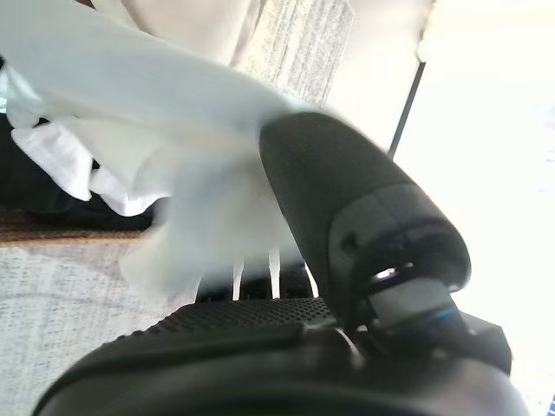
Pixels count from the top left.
In camera coordinates, pixel [44, 379] has a depth of 0.742 m.
Comparing pixel [69, 354] with pixel [204, 21], the object at greater depth is pixel [69, 354].
Looking through the camera, pixel [180, 24] is about 0.447 m away.
Pixel [204, 21] and pixel [44, 379] are 1.005 m apart.
The distance from pixel [180, 24] to pixel [69, 354] is 0.927 m.
